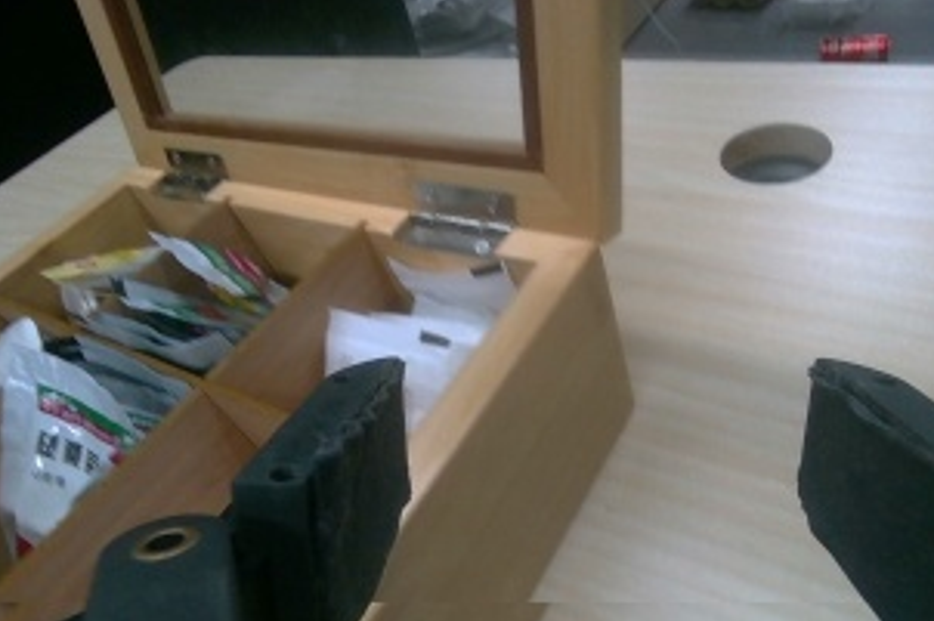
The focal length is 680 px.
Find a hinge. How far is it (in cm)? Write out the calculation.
Location: (465, 217)
Endpoints: (453, 252), (463, 191)
Size in the image = sqrt((463 - 453)^2 + (252 - 191)^2) = 62 px
Real size: about 1.9 cm
Distance from the camera = focal length * real size / size in the image = 680 * 1.9 / 62 = 20.8 cm
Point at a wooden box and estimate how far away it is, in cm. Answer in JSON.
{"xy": [409, 128], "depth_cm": 21.0}
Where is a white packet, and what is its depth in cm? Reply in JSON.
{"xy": [69, 434], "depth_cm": 19.2}
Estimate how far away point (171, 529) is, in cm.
6.5
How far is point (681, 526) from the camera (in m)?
0.202
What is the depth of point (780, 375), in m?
0.229
